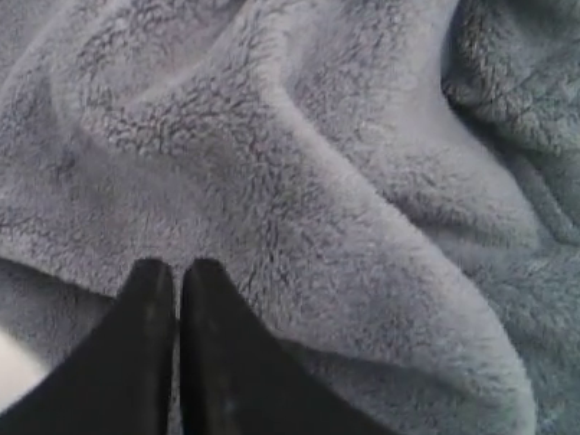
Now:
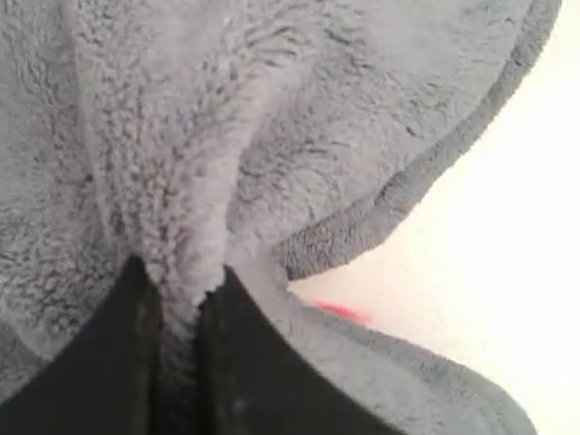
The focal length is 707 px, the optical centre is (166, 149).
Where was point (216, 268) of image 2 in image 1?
moved
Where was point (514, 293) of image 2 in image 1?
out of view
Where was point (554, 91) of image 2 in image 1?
out of view
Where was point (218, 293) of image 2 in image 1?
on the gripper
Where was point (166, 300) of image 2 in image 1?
on the gripper
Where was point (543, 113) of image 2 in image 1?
out of view
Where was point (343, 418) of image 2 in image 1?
on the gripper
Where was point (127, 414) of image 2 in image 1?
on the gripper
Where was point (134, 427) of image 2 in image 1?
on the gripper
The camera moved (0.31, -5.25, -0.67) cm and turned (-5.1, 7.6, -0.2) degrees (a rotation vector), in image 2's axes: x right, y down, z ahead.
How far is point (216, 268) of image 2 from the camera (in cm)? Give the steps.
In image 1: it moved, so can't triangulate
Depth by eye ≈ 10.9 cm
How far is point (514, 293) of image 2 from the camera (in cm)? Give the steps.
In image 1: out of view, so can't triangulate
Depth by eye ≈ 24.2 cm
